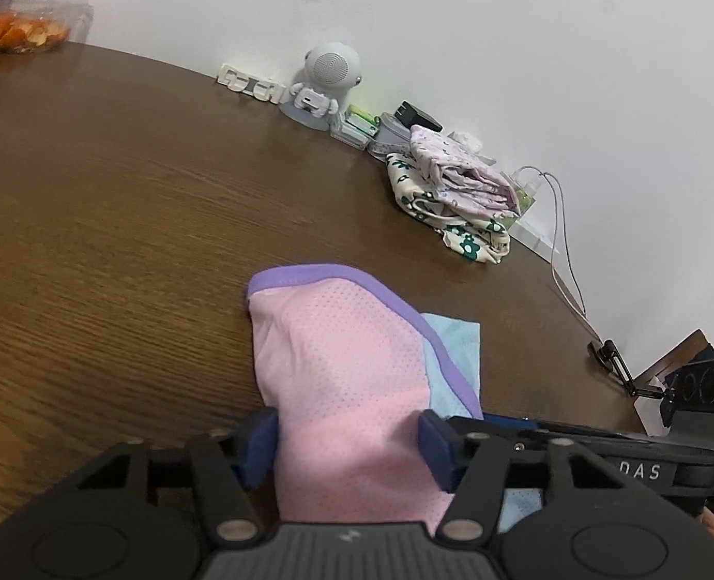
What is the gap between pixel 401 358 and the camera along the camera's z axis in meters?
0.17

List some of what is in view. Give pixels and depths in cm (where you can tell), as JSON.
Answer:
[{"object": "small robot-shaped speaker", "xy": [323, 82], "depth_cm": 48.1}, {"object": "white cable", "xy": [563, 243]}, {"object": "brown wooden table", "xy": [93, 238], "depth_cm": 17.9}]

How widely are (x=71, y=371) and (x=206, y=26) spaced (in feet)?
1.82

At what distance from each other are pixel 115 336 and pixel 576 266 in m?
0.91

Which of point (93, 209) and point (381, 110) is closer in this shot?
point (93, 209)

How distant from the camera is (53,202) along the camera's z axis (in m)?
0.18

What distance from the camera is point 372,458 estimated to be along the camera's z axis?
13.5 cm

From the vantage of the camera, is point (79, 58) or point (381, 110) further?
point (381, 110)

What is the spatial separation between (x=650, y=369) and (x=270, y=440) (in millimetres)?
1025

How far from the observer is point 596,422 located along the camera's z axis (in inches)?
13.69

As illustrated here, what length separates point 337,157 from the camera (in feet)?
1.55

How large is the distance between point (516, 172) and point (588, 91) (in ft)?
0.74

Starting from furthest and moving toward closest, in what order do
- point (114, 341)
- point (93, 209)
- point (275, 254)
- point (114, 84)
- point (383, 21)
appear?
point (383, 21)
point (114, 84)
point (275, 254)
point (93, 209)
point (114, 341)

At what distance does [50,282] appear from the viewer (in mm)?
145

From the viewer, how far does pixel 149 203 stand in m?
0.22

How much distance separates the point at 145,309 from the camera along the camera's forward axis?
0.17 meters

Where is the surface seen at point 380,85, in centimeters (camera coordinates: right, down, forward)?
(3.8, -32.7, 54.8)

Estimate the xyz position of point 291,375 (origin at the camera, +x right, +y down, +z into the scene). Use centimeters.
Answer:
(-2.7, 3.5, 15.6)
